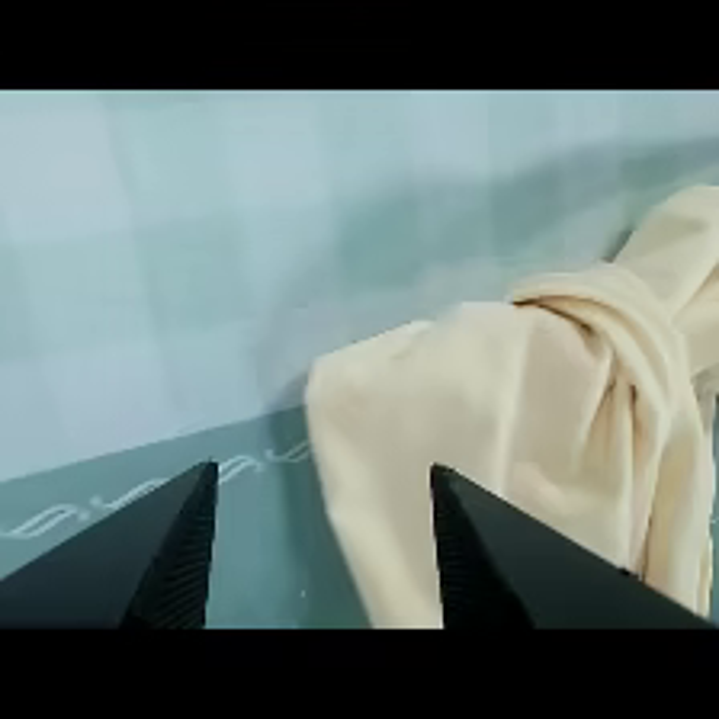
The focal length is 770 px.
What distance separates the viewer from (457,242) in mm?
335

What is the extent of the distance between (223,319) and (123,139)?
7.3 centimetres

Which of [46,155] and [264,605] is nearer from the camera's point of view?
[46,155]

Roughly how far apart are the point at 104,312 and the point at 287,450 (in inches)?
3.68

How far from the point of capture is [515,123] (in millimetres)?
337

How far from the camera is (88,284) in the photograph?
26.6 centimetres

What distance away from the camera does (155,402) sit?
286mm

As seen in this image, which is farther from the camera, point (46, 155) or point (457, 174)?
point (457, 174)

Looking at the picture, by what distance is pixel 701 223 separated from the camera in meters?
0.375

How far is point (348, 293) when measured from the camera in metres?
0.315

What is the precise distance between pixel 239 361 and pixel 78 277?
0.067m

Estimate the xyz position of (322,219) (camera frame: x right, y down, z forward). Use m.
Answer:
(-0.005, -0.060, 0.303)

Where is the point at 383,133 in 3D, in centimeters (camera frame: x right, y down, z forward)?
(1.9, -9.6, 30.8)

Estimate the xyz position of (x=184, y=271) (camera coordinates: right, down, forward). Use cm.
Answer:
(-5.5, -3.7, 28.1)

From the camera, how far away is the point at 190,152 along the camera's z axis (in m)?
0.273

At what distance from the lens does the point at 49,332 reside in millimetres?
264

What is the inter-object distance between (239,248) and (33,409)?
0.093m

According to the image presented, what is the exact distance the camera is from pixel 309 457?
32.3 centimetres

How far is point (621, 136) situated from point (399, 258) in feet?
0.441

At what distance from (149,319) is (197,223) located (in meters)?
0.039
